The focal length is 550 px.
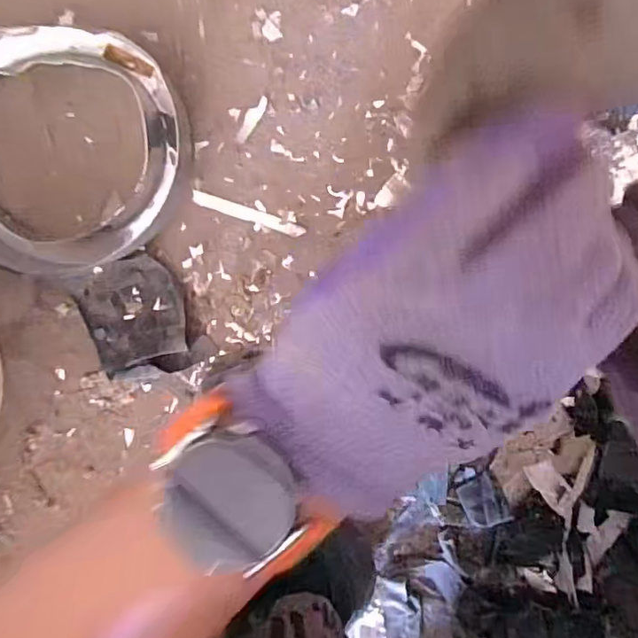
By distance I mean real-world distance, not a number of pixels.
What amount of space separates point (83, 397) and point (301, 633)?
0.286 m

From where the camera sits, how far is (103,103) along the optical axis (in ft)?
1.496

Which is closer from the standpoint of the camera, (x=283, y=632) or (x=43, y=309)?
(x=283, y=632)

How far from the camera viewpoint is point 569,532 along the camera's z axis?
47.8 centimetres

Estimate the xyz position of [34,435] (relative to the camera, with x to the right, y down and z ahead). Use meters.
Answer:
(-0.257, 0.102, 0.546)

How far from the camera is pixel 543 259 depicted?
12.4 cm

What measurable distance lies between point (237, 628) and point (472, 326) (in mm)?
330

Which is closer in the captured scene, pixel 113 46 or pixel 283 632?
pixel 283 632

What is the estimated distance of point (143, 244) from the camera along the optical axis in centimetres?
48.5

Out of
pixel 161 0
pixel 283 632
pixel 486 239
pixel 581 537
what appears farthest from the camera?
pixel 581 537

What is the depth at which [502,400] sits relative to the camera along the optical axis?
0.468ft

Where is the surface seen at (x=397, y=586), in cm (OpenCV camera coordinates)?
(7.8, 24.6, 53.2)

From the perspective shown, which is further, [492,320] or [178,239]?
[178,239]

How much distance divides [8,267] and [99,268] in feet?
0.250

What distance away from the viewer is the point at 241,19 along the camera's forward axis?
0.429 meters

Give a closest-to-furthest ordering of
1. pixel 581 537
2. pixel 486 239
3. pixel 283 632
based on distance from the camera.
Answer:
pixel 486 239
pixel 283 632
pixel 581 537

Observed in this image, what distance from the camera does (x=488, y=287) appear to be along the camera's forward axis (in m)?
0.128

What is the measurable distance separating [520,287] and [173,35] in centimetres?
42.3

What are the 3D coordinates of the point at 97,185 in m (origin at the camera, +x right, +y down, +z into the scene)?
(-0.187, -0.119, 0.484)

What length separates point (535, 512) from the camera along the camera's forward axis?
1.596ft

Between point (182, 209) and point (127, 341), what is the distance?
0.127 m

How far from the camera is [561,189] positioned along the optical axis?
0.120m

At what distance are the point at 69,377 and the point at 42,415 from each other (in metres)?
0.044
